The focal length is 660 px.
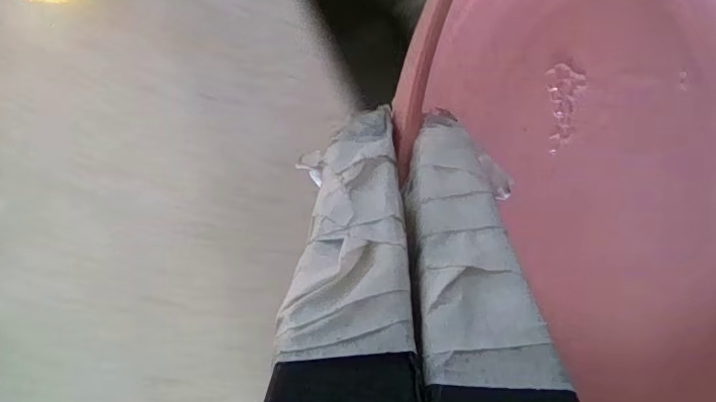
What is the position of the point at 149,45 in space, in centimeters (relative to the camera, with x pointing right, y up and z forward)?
(-11.5, 8.5, 34.6)

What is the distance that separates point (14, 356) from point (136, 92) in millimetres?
163

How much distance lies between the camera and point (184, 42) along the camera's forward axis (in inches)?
13.33

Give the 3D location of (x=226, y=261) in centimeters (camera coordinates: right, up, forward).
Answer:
(-6.6, -2.9, 32.3)

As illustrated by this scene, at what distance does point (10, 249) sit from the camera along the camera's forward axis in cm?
36.5

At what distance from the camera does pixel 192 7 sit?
0.338 m

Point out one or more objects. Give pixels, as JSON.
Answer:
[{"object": "pink plate", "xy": [672, 146]}]

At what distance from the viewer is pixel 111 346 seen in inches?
13.40

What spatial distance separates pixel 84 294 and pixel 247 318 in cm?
10.0

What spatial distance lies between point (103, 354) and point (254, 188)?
122mm

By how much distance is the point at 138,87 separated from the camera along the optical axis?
0.346 meters

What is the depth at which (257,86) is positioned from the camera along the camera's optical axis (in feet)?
1.062

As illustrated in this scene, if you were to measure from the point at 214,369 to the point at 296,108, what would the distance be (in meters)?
0.134

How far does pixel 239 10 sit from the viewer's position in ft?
1.081

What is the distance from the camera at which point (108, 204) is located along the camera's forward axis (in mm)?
347
